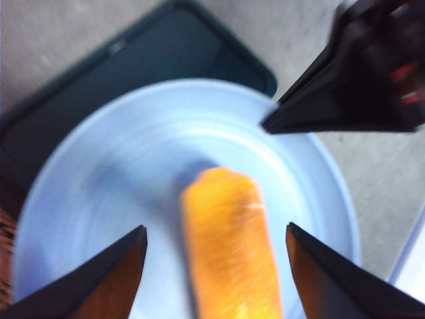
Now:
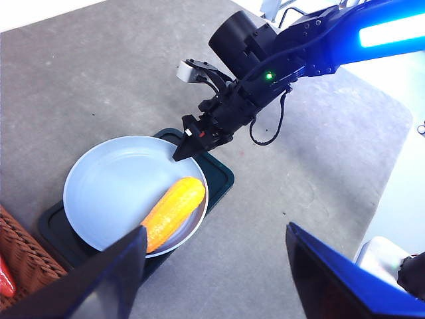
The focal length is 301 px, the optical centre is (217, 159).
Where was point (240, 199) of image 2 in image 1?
hidden
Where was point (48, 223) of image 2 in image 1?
[0, 140]
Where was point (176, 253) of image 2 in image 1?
hidden
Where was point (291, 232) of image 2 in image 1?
on the gripper
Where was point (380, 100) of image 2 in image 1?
out of view
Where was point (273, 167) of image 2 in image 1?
hidden
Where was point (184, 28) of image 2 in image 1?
out of view
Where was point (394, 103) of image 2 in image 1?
out of view
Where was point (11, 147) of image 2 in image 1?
out of view
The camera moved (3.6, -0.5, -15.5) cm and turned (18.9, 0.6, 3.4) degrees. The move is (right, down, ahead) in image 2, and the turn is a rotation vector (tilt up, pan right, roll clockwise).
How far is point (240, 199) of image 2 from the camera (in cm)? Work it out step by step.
Same point in image 1: hidden, so can't triangulate
Estimated depth ≈ 51.0 cm
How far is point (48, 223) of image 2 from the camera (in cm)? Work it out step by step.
Same point in image 1: (0, 140)
Lens distortion: small
With the camera's turn undone = (0, 140) rotated by (-18.9, -0.6, -3.4) degrees = (-12, 255)
Parallax in x = -12 − 48 = -60 px
Pixels from centre = -12 − 217 = -229 px
Depth = (focal length × move right − pixels from centre × move ahead) / parallax = (301 × 3.6 − (-229) × (-15.5)) / (-60) = (1083.6 − 3549.5) / (-60) = -2465.9 / (-60) = 41.1 cm
